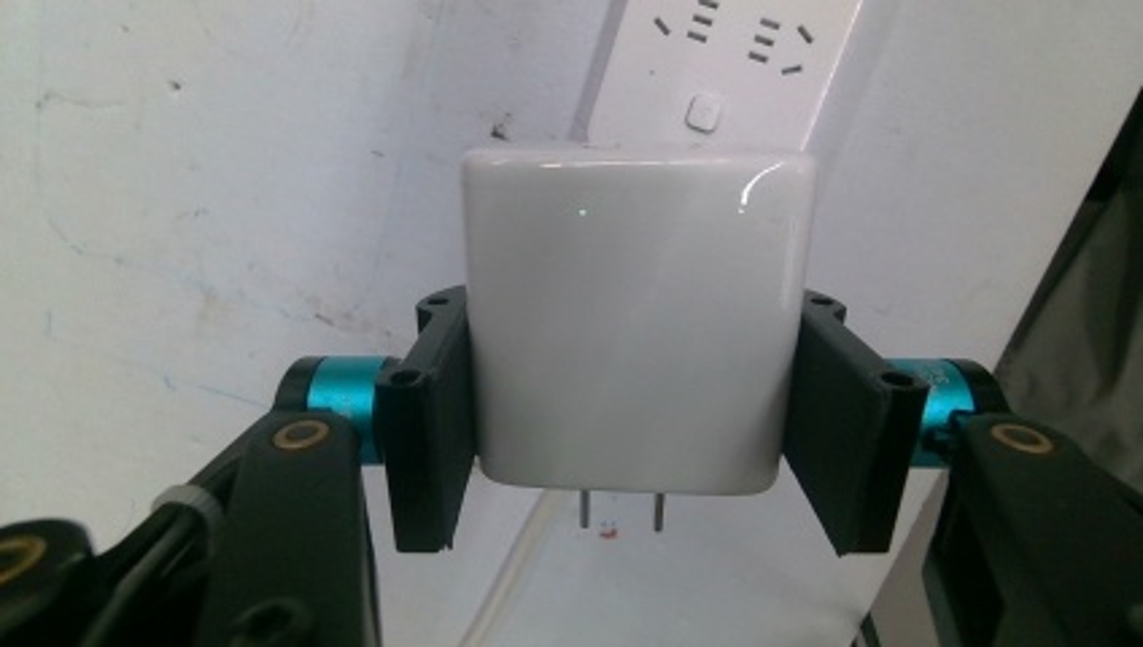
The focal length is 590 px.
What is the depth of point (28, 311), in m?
0.305
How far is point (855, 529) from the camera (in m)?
0.077
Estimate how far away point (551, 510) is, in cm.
31.0
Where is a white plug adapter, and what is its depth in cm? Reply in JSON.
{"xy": [683, 384], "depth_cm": 9.5}
